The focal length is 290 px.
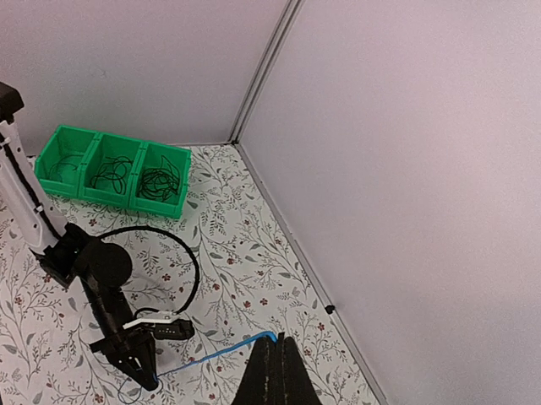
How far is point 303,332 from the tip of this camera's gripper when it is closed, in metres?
0.545

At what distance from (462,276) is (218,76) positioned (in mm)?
760

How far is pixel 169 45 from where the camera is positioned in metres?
0.612

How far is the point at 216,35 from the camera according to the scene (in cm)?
64.6

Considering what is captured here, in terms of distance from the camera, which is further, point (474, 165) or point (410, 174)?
point (410, 174)

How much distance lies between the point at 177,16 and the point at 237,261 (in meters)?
0.595

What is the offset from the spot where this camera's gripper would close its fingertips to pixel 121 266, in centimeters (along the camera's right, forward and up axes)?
(-18.9, 22.6, -2.9)

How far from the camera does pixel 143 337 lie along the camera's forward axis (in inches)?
13.41

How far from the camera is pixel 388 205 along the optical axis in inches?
20.65

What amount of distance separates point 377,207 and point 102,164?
2.134ft

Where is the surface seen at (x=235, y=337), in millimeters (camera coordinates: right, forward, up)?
(-71, 517, -268)

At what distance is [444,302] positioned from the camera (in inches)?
17.09

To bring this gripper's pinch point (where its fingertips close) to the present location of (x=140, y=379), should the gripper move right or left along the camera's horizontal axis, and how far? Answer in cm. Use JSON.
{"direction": "left", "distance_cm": 19.1}

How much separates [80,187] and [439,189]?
0.704m

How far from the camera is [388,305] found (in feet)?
1.768

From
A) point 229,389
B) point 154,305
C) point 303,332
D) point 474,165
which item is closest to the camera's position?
point 474,165

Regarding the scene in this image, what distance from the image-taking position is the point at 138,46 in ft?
1.882

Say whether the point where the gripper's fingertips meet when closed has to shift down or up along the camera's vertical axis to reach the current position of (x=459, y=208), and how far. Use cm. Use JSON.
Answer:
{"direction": "up", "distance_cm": 3.9}

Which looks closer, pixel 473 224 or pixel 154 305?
pixel 473 224

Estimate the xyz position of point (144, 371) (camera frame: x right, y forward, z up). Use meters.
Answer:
(-0.180, 0.331, -0.242)

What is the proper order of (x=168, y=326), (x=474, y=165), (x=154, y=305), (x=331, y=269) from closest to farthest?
(x=168, y=326), (x=474, y=165), (x=154, y=305), (x=331, y=269)

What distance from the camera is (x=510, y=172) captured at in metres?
0.326

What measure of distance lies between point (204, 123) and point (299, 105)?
32.9 cm

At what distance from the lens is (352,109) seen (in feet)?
1.854

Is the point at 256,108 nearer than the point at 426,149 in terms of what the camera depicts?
No

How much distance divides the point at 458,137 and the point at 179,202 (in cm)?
56.0

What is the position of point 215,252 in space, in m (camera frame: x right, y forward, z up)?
(-0.125, 0.631, -0.116)
